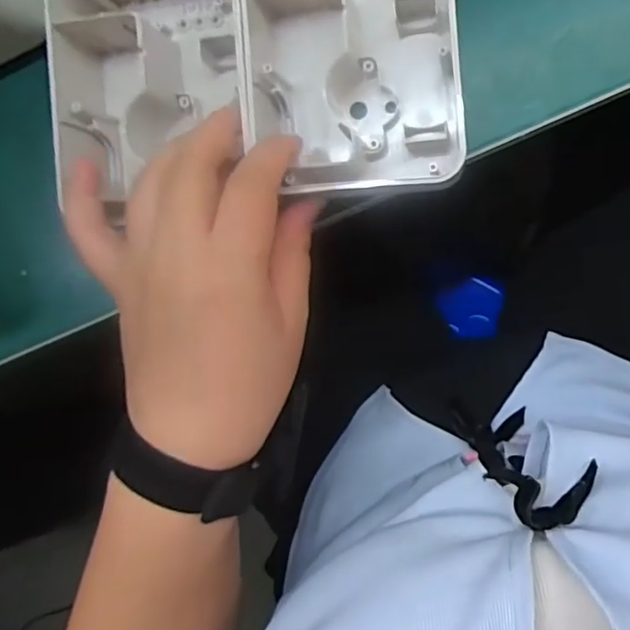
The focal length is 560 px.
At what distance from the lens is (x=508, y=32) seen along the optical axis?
10.10 inches

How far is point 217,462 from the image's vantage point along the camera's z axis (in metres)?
0.26

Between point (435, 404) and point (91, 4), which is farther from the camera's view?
point (435, 404)

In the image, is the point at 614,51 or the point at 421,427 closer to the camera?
the point at 614,51

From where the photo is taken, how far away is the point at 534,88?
25.7 cm

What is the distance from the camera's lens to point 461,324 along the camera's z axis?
573mm

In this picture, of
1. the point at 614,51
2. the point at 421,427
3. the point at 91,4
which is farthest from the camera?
the point at 421,427

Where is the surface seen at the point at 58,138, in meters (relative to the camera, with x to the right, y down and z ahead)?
(-0.119, -0.086, 0.288)

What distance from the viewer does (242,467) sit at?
0.27 m

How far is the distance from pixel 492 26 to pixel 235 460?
239 mm

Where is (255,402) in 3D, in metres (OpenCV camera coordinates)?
(-0.024, 0.037, 0.263)

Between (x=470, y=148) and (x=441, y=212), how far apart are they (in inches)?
11.40

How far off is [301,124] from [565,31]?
14.3cm

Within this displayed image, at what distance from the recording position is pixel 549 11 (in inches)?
9.89

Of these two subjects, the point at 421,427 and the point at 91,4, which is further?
the point at 421,427

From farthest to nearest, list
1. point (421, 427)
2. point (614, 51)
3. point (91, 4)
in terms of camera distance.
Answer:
point (421, 427) > point (91, 4) > point (614, 51)

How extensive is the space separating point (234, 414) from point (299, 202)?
9.9 centimetres

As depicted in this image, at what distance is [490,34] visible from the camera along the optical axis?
25.8 cm

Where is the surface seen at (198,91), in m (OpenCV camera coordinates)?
(-0.060, -0.121, 0.307)

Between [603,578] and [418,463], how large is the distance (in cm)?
15.3

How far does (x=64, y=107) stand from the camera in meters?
0.29

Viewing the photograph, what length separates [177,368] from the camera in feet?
0.81

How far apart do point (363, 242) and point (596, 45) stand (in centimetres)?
26.6
